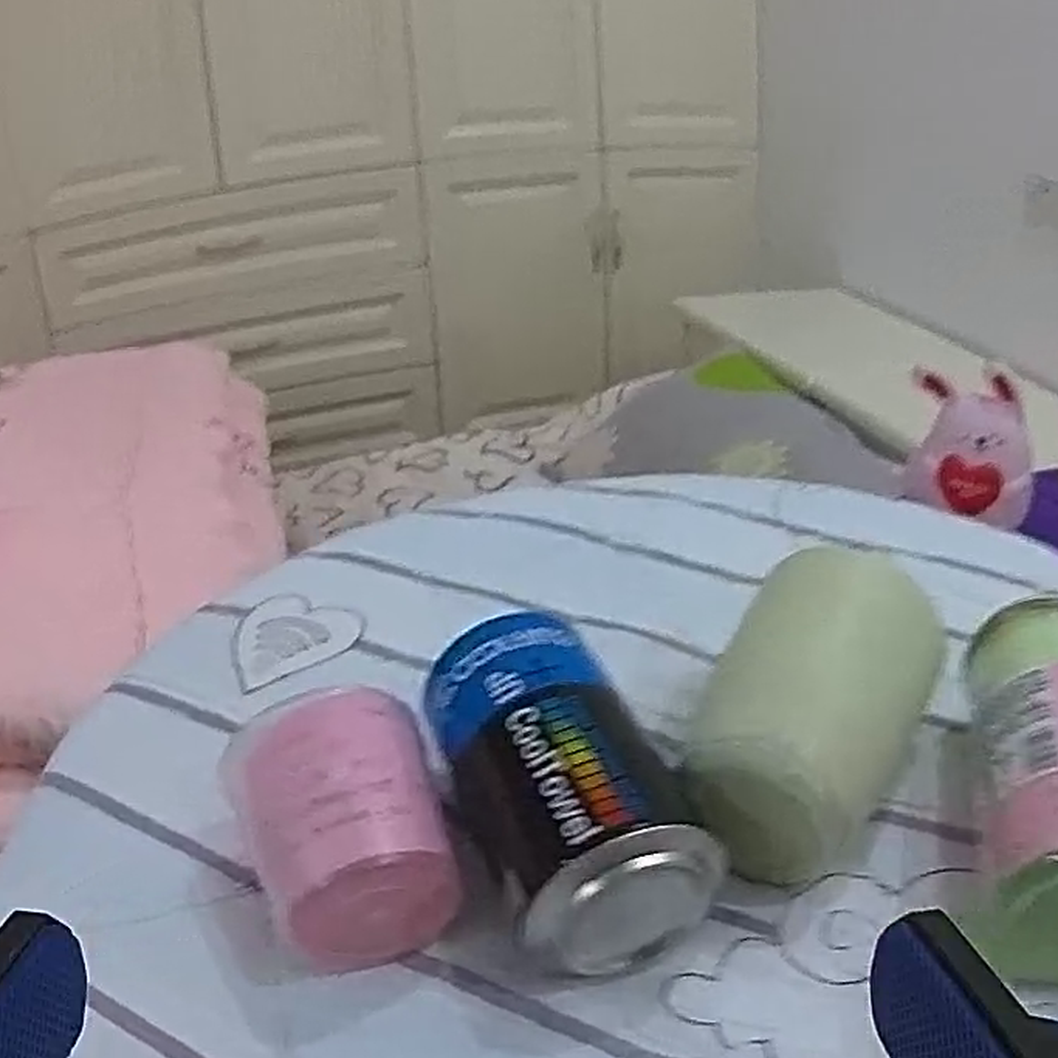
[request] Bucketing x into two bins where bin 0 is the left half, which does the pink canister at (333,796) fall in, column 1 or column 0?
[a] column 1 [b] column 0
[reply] b
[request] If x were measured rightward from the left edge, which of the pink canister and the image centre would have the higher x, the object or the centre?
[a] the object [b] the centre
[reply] b
